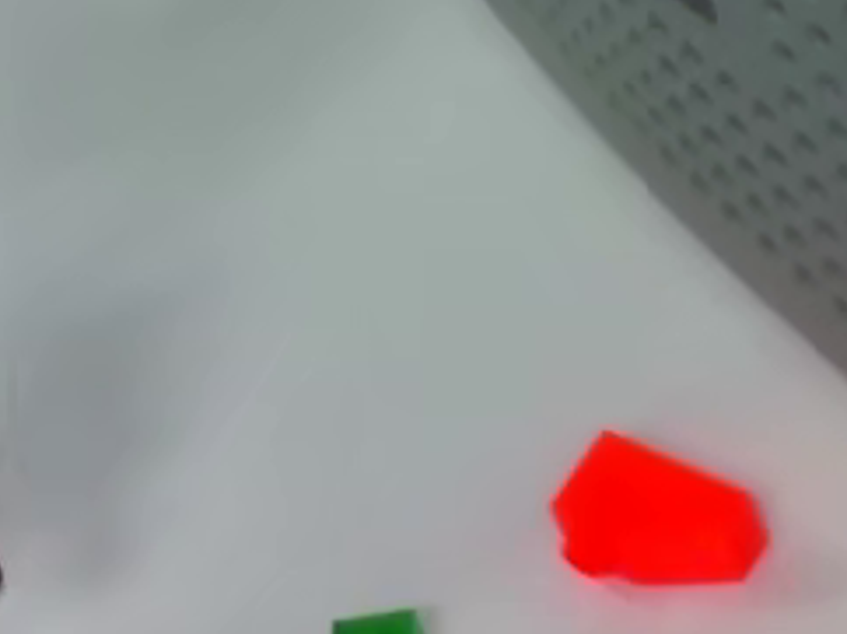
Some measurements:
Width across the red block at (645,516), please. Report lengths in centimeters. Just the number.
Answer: 2.2
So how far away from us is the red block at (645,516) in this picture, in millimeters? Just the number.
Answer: 374
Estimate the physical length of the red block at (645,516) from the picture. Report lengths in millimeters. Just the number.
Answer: 34
